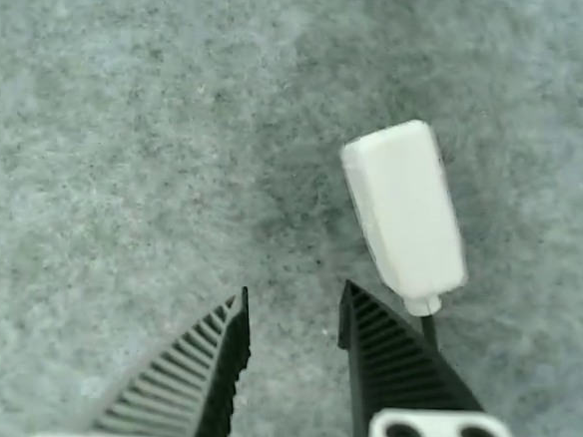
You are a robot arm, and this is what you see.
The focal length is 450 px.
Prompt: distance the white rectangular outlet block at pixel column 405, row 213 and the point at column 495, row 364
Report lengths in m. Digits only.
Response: 0.070

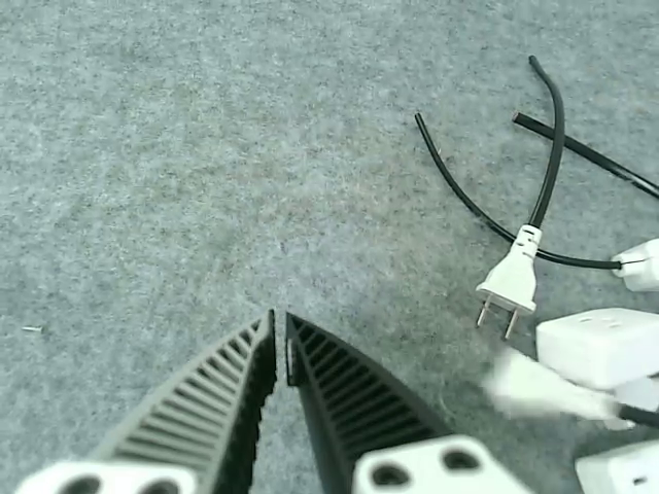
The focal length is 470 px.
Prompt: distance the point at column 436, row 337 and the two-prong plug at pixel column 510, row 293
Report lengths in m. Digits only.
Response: 0.030

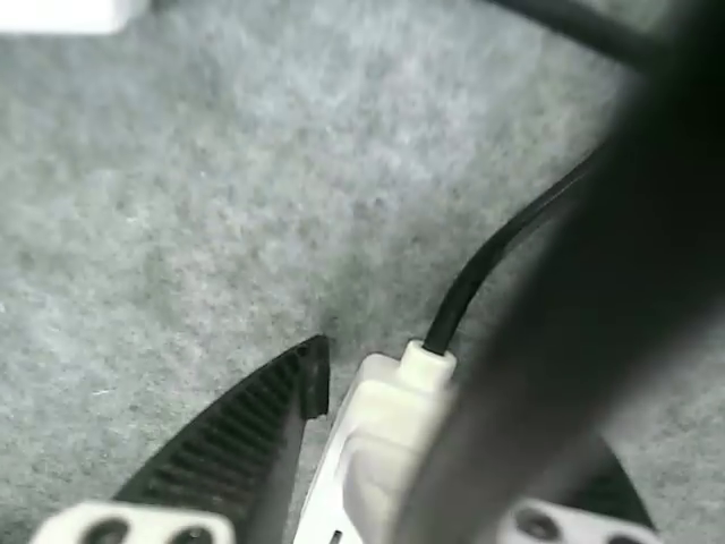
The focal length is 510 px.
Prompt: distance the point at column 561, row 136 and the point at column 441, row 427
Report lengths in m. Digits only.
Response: 0.061

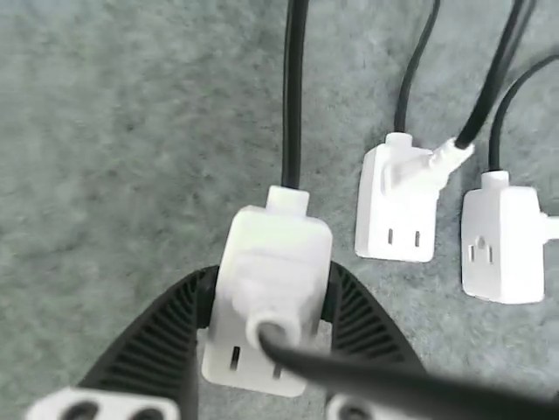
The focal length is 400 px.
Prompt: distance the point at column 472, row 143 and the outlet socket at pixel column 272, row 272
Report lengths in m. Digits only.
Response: 0.079

